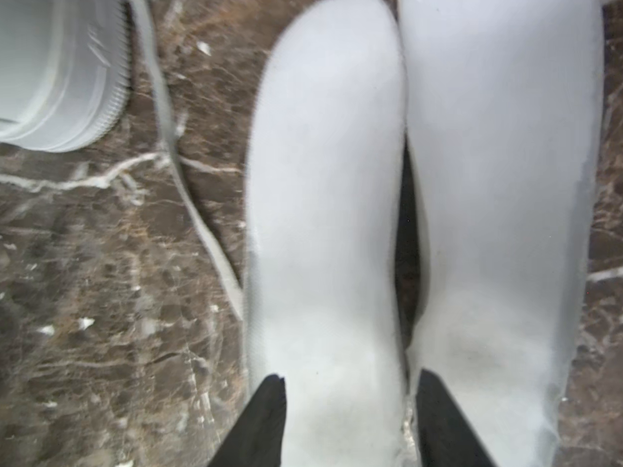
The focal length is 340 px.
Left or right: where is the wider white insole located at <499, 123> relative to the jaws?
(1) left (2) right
2
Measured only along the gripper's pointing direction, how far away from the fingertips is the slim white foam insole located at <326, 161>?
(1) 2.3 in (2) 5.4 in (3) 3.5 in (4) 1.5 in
3
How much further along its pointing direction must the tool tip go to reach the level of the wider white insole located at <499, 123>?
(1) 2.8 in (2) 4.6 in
1
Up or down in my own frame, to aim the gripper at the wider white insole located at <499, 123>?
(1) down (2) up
2
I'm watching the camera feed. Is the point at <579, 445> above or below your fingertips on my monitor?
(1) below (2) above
1
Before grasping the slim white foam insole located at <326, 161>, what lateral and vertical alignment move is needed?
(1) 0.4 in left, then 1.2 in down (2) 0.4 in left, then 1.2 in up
2
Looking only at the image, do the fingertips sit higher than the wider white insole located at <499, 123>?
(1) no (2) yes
1
